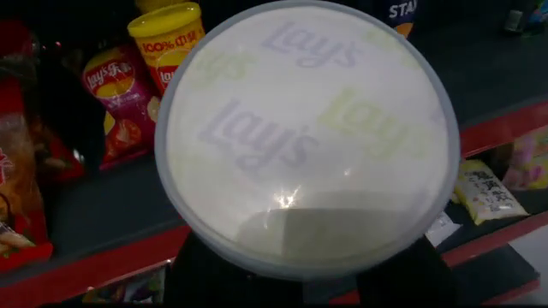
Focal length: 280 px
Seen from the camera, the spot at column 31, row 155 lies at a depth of 39.4 cm.
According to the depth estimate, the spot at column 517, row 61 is 45.7 cm from the camera.
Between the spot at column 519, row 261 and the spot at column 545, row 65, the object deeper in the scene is the spot at column 519, row 261.
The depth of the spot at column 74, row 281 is 32.4 cm.
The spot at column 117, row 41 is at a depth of 43.3 cm.
